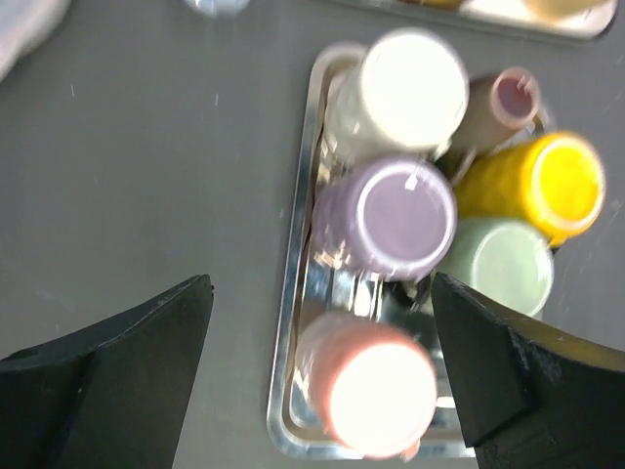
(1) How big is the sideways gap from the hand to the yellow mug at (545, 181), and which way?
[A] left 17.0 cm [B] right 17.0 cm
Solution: B
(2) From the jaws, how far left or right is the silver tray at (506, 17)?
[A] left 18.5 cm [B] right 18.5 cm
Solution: B
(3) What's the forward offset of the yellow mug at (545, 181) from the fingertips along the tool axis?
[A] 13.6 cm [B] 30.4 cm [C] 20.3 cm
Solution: A
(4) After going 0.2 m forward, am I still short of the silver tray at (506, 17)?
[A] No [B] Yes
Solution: B
